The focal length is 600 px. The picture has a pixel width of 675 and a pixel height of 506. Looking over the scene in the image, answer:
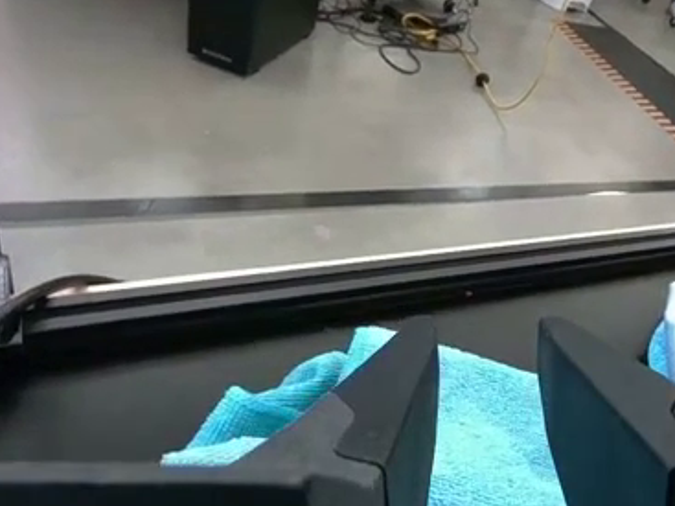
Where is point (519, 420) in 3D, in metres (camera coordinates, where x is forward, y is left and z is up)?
(0.243, -0.077, -0.070)

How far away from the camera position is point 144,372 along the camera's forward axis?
287 mm

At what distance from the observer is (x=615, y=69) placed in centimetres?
305.8

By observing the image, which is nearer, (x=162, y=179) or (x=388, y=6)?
(x=162, y=179)

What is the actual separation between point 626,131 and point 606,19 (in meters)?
1.620

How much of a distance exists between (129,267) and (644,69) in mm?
2993

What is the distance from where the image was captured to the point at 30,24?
224.7cm

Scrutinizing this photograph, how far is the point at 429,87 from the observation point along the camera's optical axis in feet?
8.102

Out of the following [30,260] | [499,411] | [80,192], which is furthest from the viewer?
[80,192]

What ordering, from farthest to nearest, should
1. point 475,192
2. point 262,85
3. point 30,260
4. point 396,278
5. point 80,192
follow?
point 262,85 → point 475,192 → point 80,192 → point 30,260 → point 396,278

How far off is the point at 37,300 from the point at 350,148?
5.830ft

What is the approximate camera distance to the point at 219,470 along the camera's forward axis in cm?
3.8

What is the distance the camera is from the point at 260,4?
207.7 cm

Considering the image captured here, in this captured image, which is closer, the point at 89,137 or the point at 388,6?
the point at 89,137

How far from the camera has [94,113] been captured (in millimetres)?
1916

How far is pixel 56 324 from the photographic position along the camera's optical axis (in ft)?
0.917

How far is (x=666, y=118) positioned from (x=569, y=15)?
1217 millimetres

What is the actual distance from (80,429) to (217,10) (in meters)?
2.079

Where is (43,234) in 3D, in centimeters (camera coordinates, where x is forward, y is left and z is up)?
(151.5, 67.5, 4.5)

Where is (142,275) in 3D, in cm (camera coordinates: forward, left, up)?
(146.5, 43.9, -5.0)

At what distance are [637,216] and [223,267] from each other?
1.452m

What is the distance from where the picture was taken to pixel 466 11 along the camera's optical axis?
3.099 meters

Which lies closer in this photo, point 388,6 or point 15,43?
point 15,43
